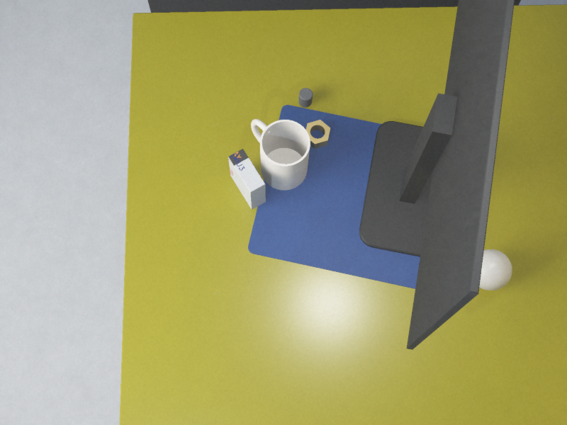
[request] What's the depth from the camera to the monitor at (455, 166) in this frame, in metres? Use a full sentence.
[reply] The z-distance from the camera to the monitor at (455, 166) is 0.92 m.
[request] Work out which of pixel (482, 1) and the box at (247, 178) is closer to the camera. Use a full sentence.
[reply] Between pixel (482, 1) and the box at (247, 178), the one closer to the camera is pixel (482, 1).
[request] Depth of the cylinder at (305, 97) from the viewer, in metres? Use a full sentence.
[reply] The cylinder at (305, 97) has a depth from the camera of 1.28 m.
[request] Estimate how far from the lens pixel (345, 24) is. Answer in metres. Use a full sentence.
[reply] From the look of it, pixel (345, 24) is 1.36 m from the camera.
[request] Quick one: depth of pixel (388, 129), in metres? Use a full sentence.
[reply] The z-distance from the camera to pixel (388, 129) is 1.28 m.
